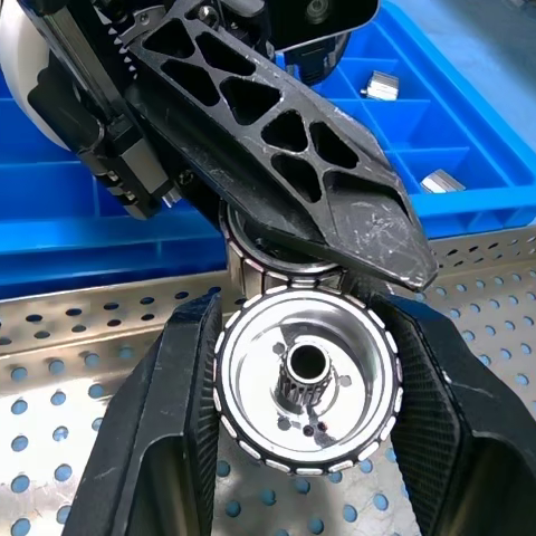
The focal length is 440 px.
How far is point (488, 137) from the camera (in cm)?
25.7
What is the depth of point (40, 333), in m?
0.169
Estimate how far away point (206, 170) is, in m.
0.088
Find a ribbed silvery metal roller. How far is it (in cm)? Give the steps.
Location: (309, 391)
Opposite edges: (308, 287), (308, 475)
Size in the image = 475 - 287 = 188 px
Physical size: about 3.2 cm
Depth = focal length * physical size / size in the image = 440 * 3.2 / 188 = 7.5 cm
